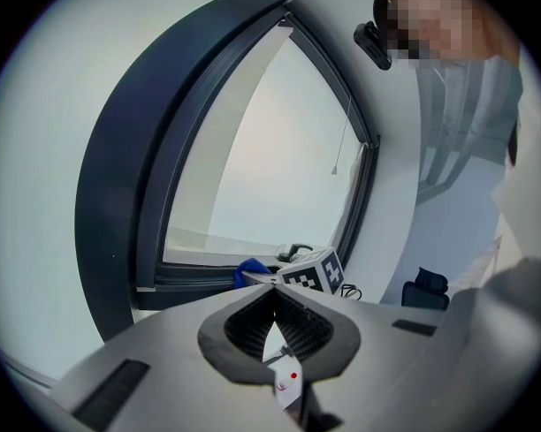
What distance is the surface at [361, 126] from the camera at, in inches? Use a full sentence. From the lens, the surface at [361, 126] is about 20.6 in away.
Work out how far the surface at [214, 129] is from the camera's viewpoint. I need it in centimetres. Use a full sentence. The camera sees the surface at [214, 129] at a depth of 23.8 cm.
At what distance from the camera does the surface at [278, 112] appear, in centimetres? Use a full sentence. Measured from the camera, the surface at [278, 112] is 31.3 cm away.
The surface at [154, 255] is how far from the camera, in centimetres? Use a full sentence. The surface at [154, 255] appears at a camera distance of 15.8 cm.
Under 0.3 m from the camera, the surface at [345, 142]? no
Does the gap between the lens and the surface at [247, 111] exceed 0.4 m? no
